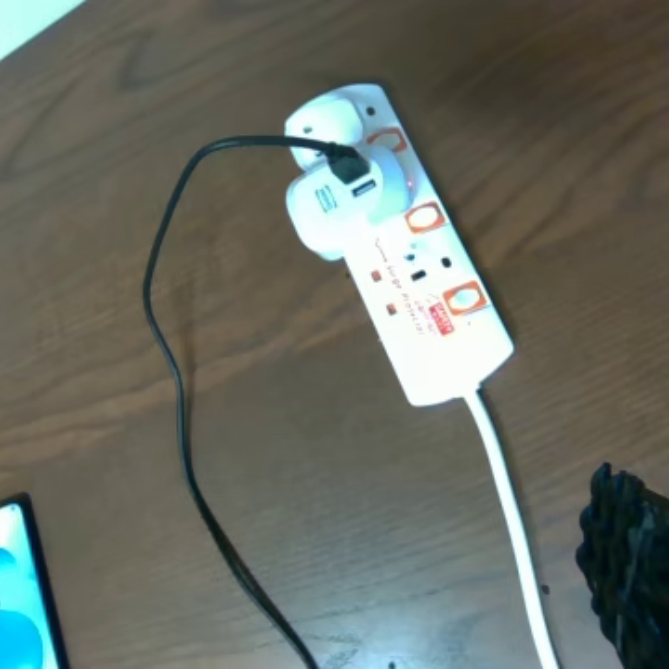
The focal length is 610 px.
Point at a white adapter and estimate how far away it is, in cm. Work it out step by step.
Location: (370, 222)
Endpoints: (408, 397), (511, 342)
Span in pixels = √((511 − 408)² + (397 − 342)²) = 117 px
True span ≈ 6.4 cm
Distance from the camera = focal length × true span ÷ span in pixels = 610 × 6.4 ÷ 117 = 33.4 cm
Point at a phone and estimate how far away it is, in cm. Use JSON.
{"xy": [28, 640], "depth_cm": 43.7}
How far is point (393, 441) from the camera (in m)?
0.37
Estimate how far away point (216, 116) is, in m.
0.45
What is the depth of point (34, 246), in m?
0.49
